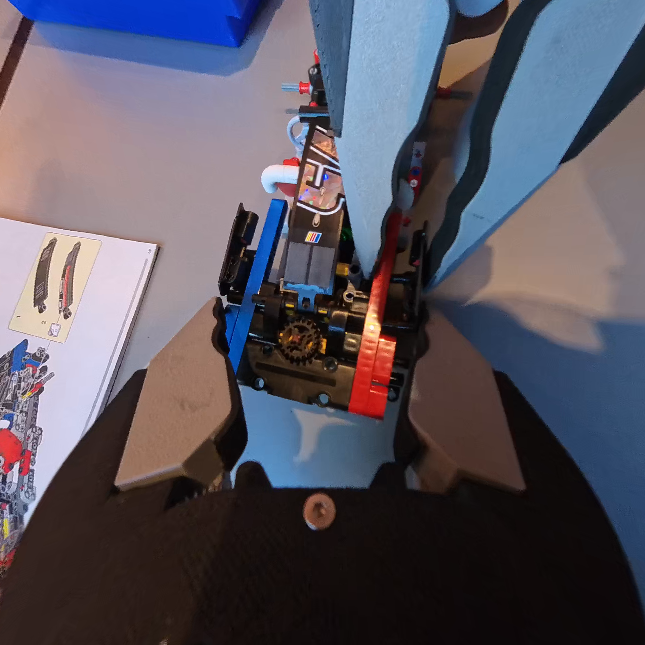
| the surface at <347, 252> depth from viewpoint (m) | 0.14 |
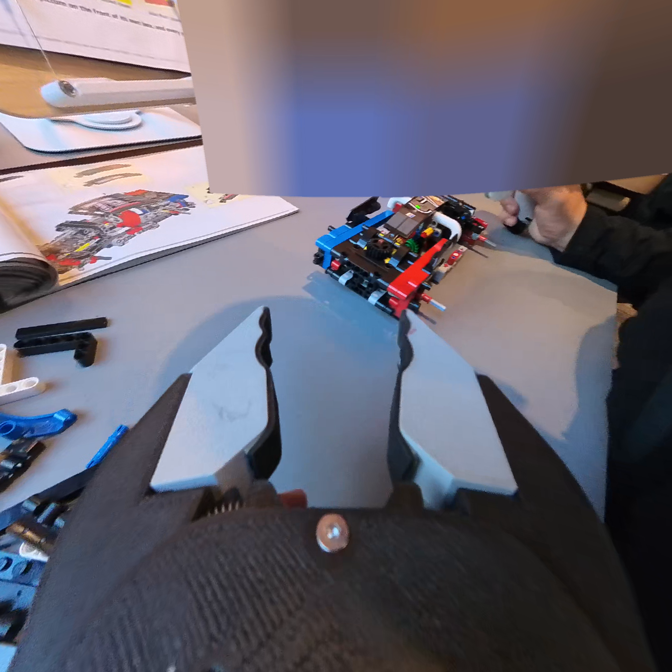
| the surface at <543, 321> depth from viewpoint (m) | 0.29 |
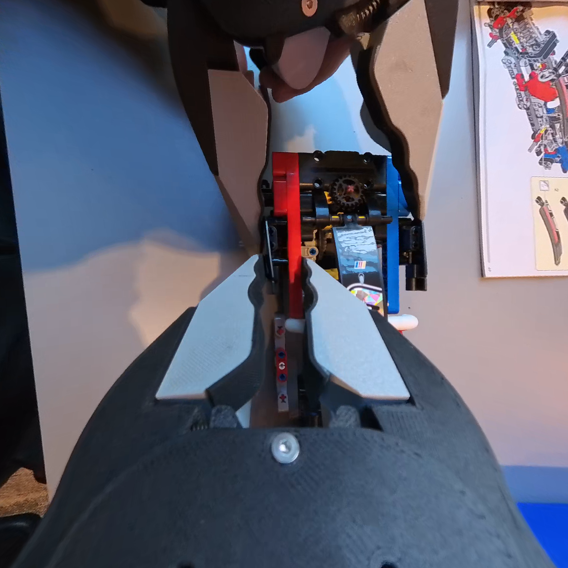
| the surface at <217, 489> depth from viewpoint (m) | 0.04 |
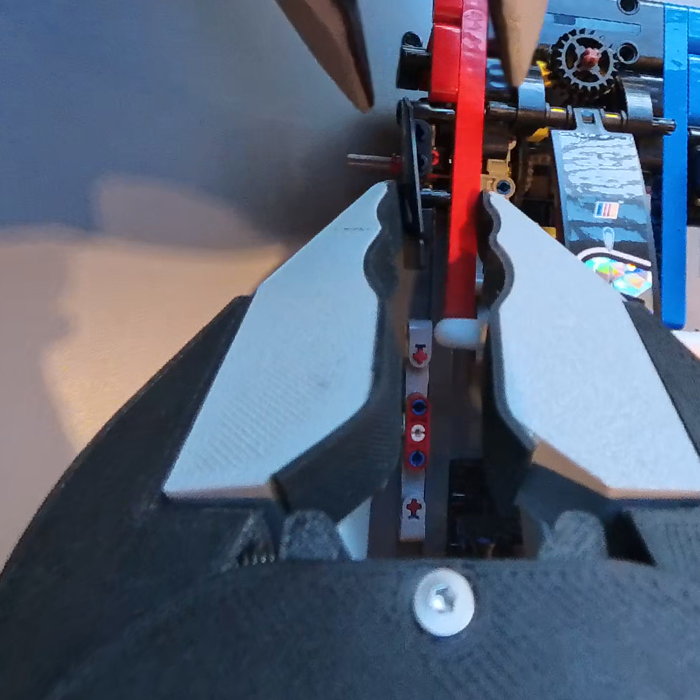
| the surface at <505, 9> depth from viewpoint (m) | 0.10 |
